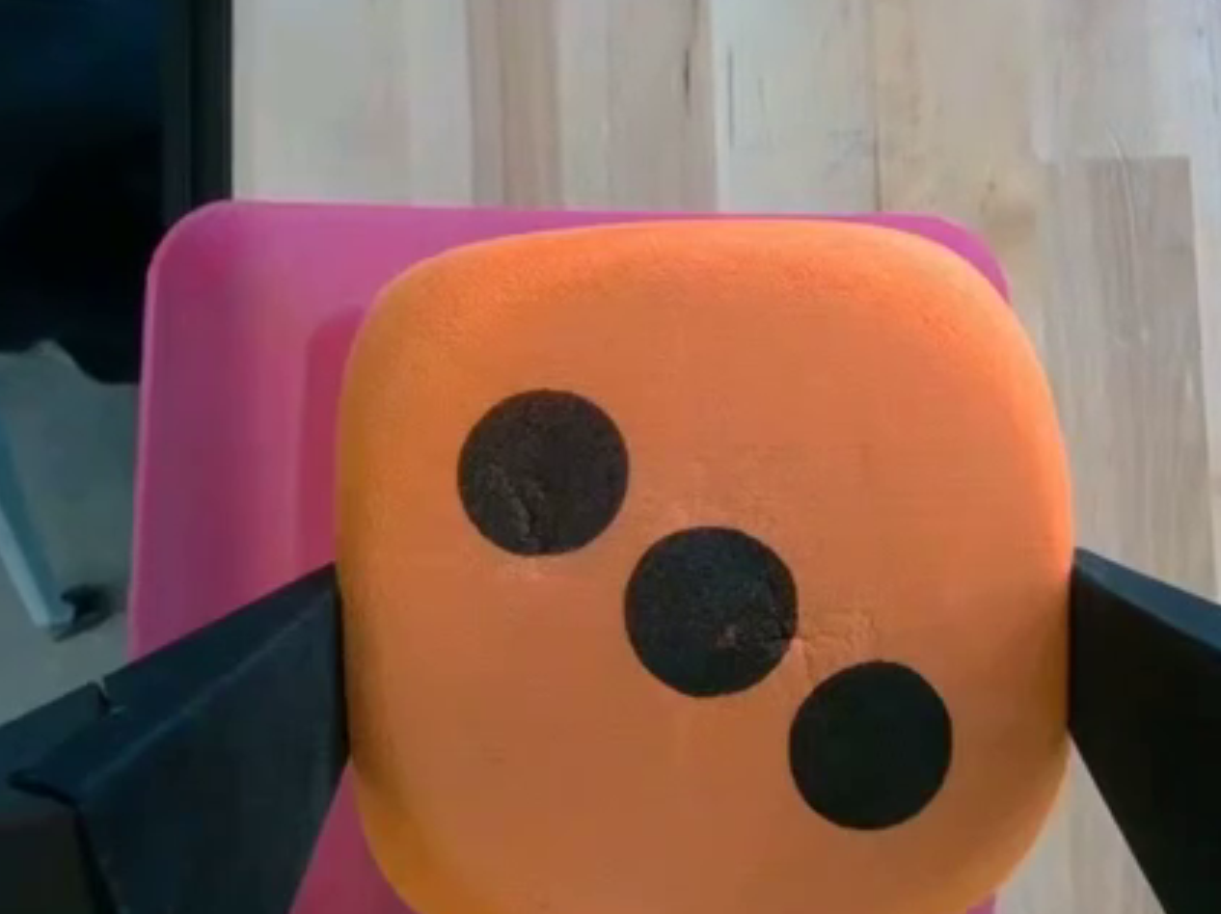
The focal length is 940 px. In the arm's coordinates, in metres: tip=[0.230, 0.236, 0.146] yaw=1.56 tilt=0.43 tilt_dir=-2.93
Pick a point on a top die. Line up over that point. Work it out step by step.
Top die: at (704, 585)
Going straight down, the gripper lands at: (729, 606)
Gap right in the picture ~ -0.002 m
Gap up in the picture ~ 0.003 m
Picture right, in the arm's axes = (cos(yaw), sin(yaw)) = (cos(1.56), sin(1.56)) = (0.011, 1.000)
Picture up, in the arm's axes = (-sin(yaw), cos(yaw)) = (-1.000, 0.011)
Move = gap right * picture right + gap up * picture up = -0.002 * (0.011, 1.000) + 0.003 * (-1.000, 0.011) = (-0.003, -0.002) m
Goal = tip + move = (0.230, 0.236) + (-0.003, -0.002) = (0.227, 0.234) m
Distance to move = sqrt((-0.003)**2 + (-0.002)**2) = 0.004 m
Lined up to begin with (within 0.02 m)? 0.004 < 0.02, so yes
